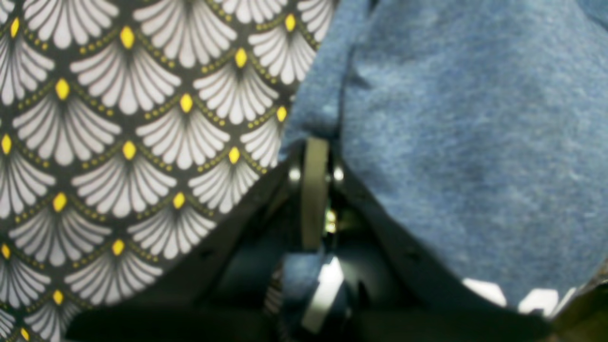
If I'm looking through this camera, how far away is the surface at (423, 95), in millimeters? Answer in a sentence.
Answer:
The distance from the camera to the surface at (423, 95) is 128 mm.
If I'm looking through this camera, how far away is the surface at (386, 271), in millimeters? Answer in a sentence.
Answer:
The distance from the camera to the surface at (386, 271) is 63 mm.
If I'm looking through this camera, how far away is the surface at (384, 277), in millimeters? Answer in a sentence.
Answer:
The distance from the camera to the surface at (384, 277) is 64 mm.
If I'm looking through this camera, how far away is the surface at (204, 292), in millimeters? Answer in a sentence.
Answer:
The distance from the camera to the surface at (204, 292) is 53 mm.
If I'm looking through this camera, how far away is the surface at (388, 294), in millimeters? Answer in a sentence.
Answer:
The distance from the camera to the surface at (388, 294) is 62 mm.
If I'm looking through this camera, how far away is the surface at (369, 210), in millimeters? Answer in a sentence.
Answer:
The distance from the camera to the surface at (369, 210) is 80 mm.
